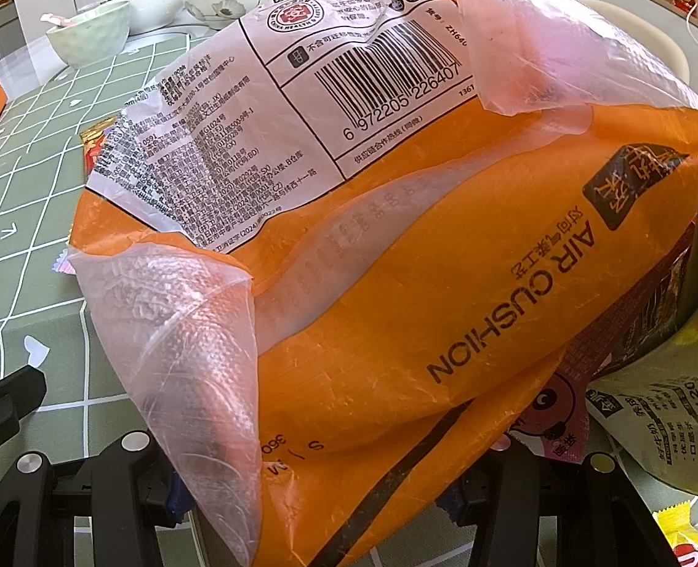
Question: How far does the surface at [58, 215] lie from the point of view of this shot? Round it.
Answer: 7 in

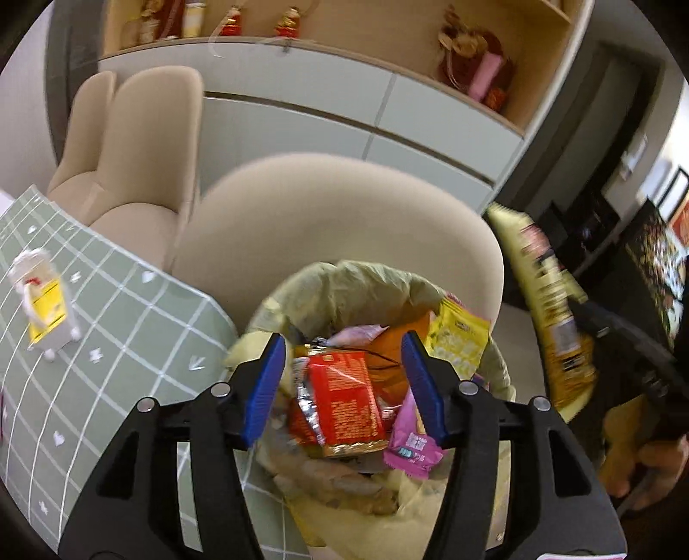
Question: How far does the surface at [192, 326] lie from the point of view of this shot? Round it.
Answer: 8 in

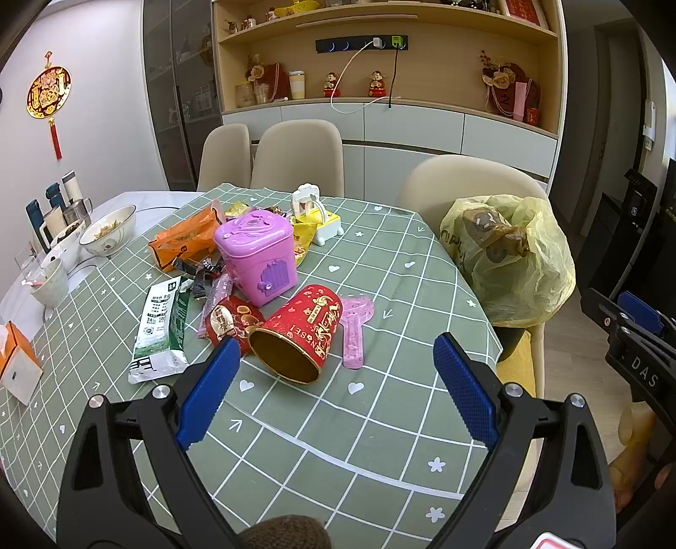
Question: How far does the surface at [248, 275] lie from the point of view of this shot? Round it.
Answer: 11 in

